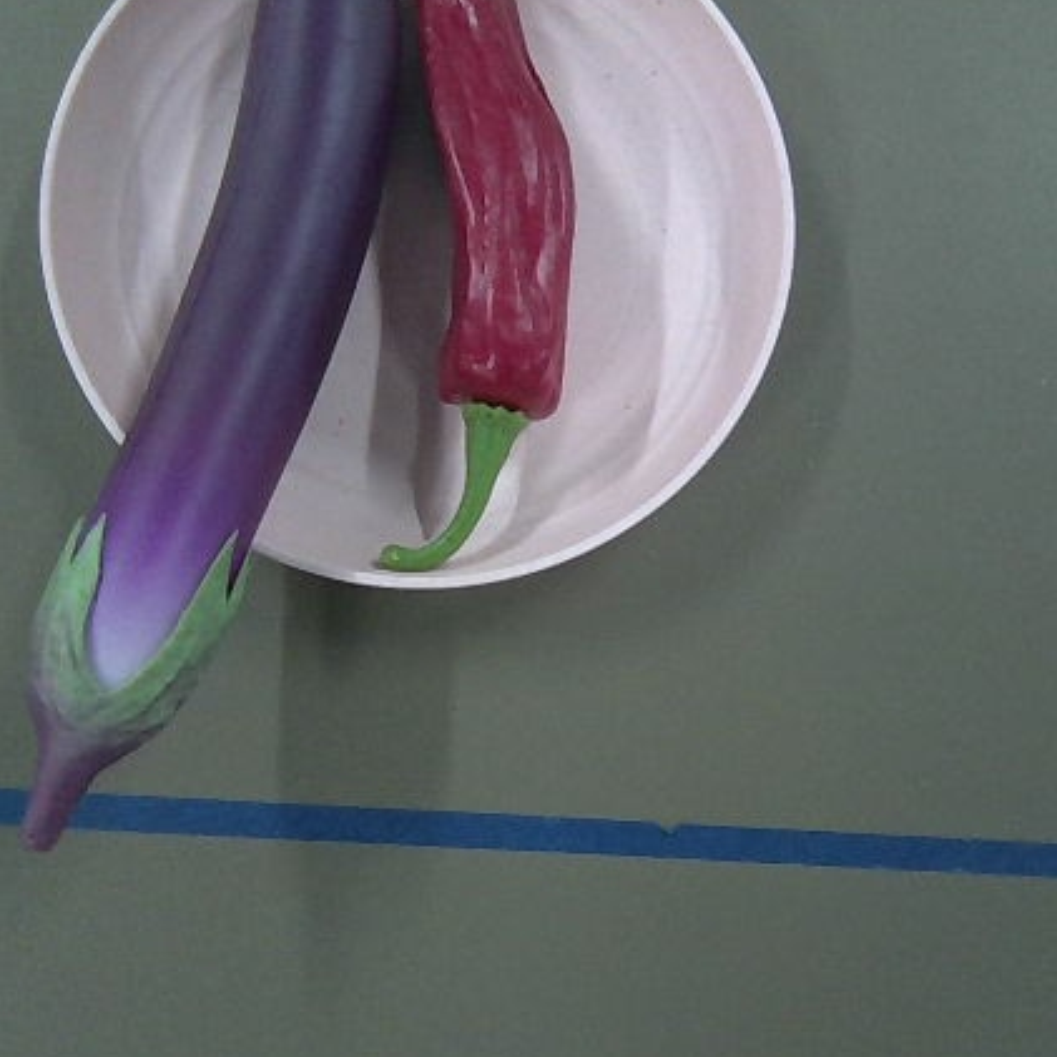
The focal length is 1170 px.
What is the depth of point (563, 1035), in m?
0.328
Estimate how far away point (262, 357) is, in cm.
28.0
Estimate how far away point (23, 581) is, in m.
0.327
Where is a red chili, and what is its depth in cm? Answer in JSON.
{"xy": [500, 131], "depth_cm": 30.3}
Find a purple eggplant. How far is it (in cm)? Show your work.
Location: (144, 593)
Opposite edges: (150, 386), (296, 438)
Size in pixels = √((296 − 150)² + (438 − 386)²) = 155 px
Physical size ≈ 3.6 cm
Distance = focal length × physical size / size in pixels = 1170 × 3.6 / 155 = 27.2 cm
